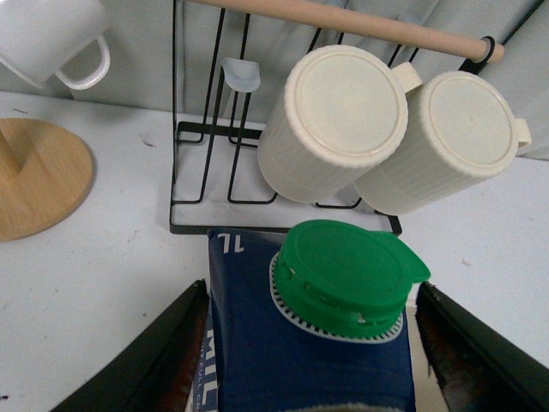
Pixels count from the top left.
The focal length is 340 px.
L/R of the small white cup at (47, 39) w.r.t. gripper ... left
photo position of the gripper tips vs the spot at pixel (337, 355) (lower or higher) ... higher
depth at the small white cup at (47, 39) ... 20 centimetres
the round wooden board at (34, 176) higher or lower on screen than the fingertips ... higher
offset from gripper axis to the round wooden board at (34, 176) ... left: 20 centimetres and down: 4 centimetres
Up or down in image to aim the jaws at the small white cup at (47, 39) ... up
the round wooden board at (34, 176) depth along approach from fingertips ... 18 centimetres
